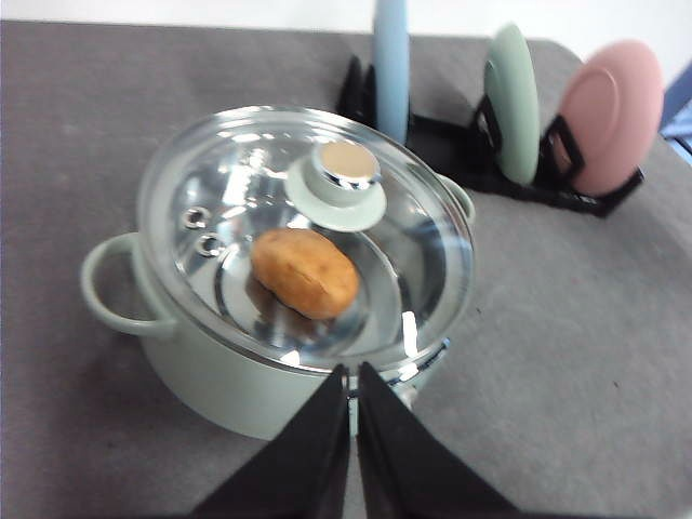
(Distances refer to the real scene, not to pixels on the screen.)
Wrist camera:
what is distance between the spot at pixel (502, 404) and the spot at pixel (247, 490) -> 45.3 centimetres.
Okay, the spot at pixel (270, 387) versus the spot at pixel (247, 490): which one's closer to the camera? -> The spot at pixel (247, 490).
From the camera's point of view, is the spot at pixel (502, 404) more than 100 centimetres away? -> No.
